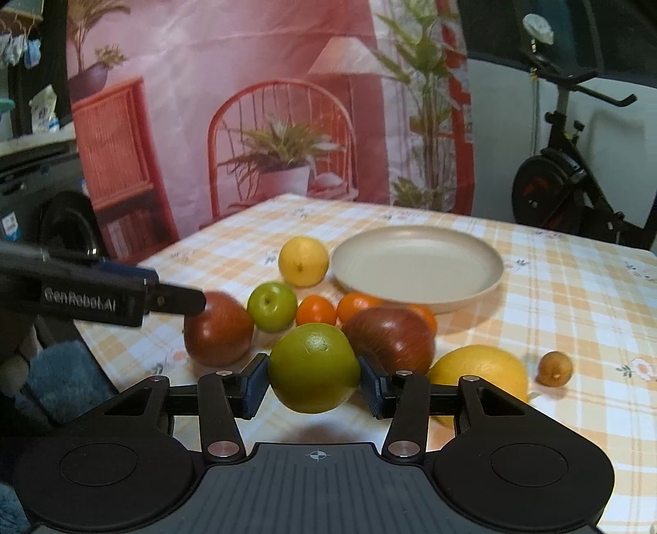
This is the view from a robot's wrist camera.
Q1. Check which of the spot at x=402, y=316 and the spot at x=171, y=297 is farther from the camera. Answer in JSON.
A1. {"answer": "spot at x=402, y=316"}

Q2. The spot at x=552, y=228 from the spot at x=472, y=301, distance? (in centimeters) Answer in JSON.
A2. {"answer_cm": 125.9}

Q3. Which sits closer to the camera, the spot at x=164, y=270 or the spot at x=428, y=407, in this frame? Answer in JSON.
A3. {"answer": "spot at x=428, y=407"}

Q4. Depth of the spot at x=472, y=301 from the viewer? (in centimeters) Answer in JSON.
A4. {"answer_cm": 24.7}

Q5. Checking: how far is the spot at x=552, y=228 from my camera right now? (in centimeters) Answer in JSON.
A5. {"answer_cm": 105.0}

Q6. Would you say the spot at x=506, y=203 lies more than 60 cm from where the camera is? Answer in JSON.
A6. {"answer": true}

